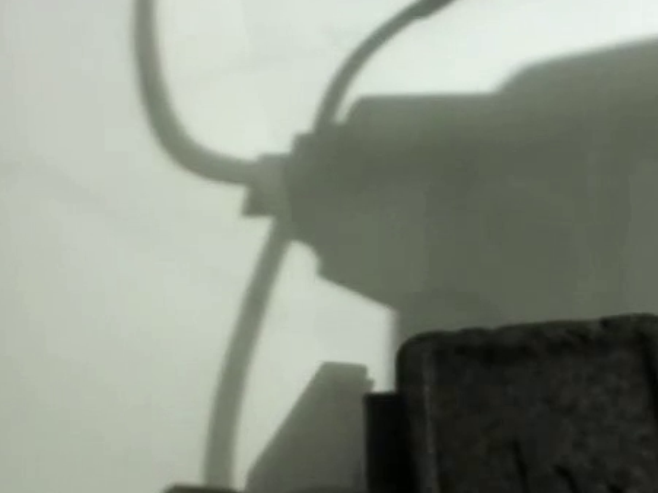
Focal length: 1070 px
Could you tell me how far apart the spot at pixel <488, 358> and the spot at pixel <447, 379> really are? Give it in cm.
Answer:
About 0.8cm
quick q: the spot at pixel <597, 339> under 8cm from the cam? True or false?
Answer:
False
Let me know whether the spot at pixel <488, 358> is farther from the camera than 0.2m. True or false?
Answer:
False
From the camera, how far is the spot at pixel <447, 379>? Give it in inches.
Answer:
About 6.4in
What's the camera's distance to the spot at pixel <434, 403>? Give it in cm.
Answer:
About 16.1cm
